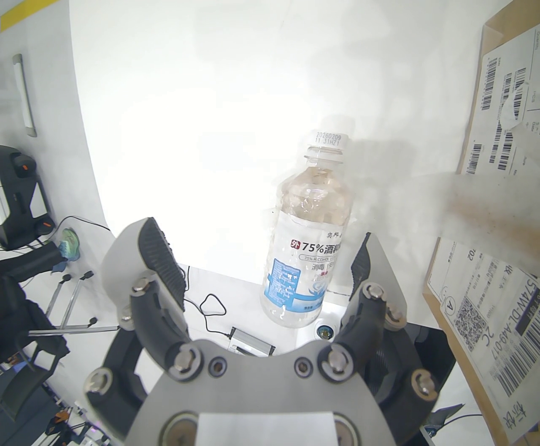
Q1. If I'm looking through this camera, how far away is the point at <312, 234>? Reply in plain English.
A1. The z-distance from the camera to the point at <312, 234> is 6.2 inches.

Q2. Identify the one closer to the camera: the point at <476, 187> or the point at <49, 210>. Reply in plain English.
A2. Comparing the point at <476, 187> with the point at <49, 210>, the nearer to the camera is the point at <476, 187>.

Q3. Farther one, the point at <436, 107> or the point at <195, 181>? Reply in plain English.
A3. Out of the point at <436, 107> and the point at <195, 181>, the one further from the camera is the point at <195, 181>.

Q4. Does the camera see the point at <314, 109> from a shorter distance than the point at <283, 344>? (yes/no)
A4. Yes.

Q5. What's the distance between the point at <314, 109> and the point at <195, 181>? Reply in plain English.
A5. The Euclidean distance from the point at <314, 109> to the point at <195, 181> measures 6.0 inches.

